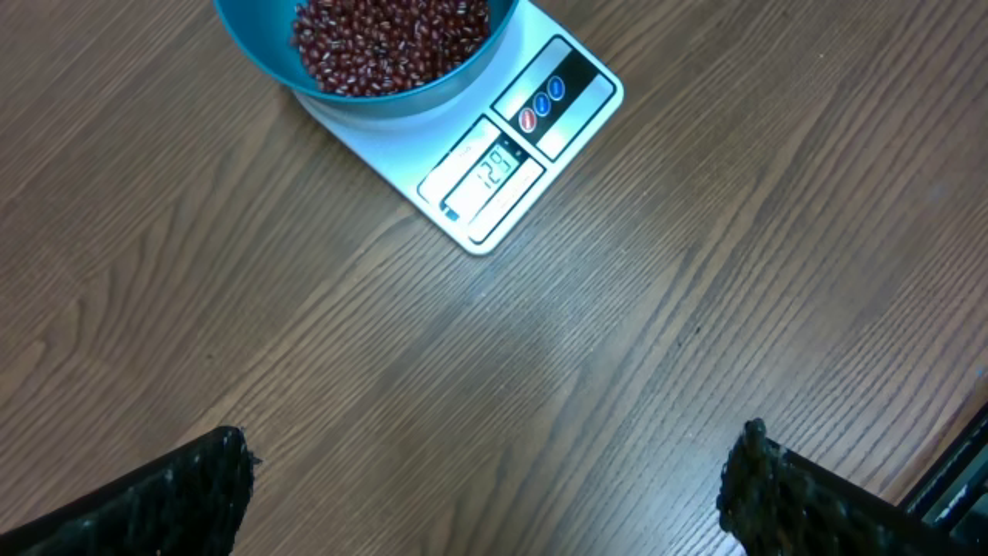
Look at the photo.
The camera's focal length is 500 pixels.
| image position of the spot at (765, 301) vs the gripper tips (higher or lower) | higher |
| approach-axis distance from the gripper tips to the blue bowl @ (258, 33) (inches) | 9.2 |
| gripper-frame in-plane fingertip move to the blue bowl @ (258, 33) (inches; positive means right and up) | [-5.1, 2.9] |
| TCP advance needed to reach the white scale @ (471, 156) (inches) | 10.0 |
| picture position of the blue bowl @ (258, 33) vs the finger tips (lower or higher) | higher |
